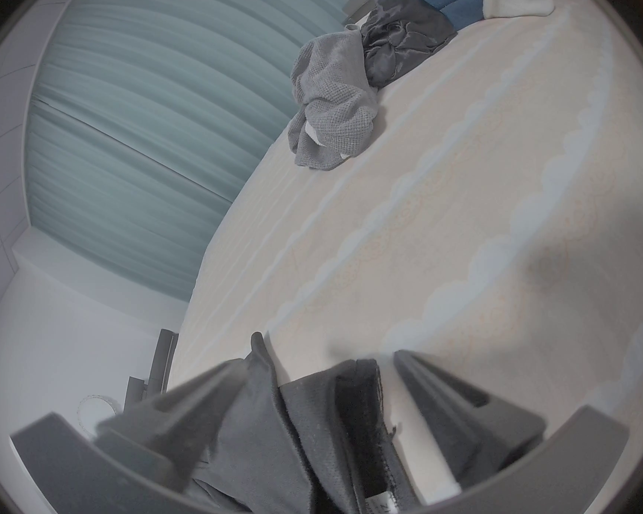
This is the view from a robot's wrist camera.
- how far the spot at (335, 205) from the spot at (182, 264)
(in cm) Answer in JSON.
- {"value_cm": 223.9}
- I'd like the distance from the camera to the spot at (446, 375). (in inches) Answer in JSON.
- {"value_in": 2.6}
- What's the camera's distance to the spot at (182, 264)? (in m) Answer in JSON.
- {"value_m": 1.812}
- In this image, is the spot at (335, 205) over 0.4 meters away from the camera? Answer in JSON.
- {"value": false}
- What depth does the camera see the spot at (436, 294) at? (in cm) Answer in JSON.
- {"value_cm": 8.5}
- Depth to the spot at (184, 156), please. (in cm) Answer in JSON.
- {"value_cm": 115.0}
